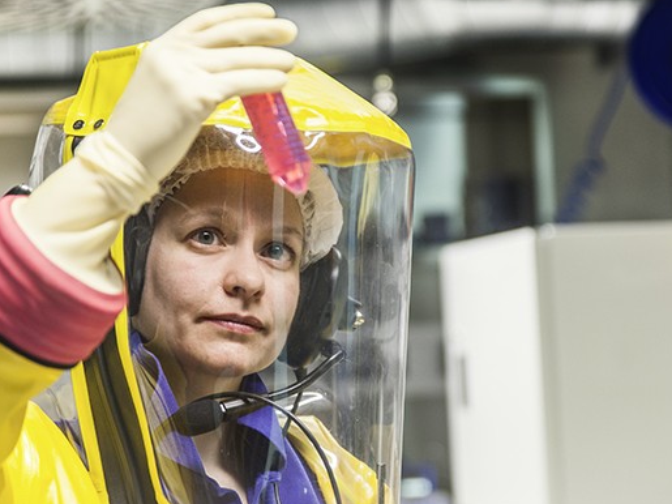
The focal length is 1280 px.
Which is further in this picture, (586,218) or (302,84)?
(586,218)

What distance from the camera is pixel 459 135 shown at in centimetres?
597

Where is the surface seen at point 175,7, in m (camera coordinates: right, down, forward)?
(-0.51, -0.78, 4.06)

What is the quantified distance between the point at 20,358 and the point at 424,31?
14.7ft

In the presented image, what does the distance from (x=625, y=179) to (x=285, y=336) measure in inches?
198

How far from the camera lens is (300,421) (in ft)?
3.86

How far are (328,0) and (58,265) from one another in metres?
4.50

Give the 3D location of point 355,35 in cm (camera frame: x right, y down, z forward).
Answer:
(8, -89, 527)

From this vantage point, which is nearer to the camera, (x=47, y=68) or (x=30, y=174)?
(x=30, y=174)

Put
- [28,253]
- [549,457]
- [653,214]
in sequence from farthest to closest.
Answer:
[653,214] > [549,457] > [28,253]

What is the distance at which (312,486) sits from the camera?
1.17m

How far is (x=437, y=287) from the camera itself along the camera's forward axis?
19.4 ft

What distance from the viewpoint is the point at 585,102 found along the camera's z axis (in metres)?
5.95

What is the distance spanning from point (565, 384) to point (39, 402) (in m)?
2.71

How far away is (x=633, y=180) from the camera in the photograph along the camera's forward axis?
5.98 m

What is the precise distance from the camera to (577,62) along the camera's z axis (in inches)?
233

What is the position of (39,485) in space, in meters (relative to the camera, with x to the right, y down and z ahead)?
(-0.24, 0.19, 1.04)

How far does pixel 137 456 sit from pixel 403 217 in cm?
34

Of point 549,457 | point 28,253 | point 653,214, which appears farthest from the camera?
point 653,214

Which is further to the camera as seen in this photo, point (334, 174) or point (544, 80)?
point (544, 80)

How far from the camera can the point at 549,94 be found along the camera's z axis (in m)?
5.91

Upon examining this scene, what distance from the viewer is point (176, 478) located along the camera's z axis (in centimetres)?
111

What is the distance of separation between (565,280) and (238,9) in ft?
9.63
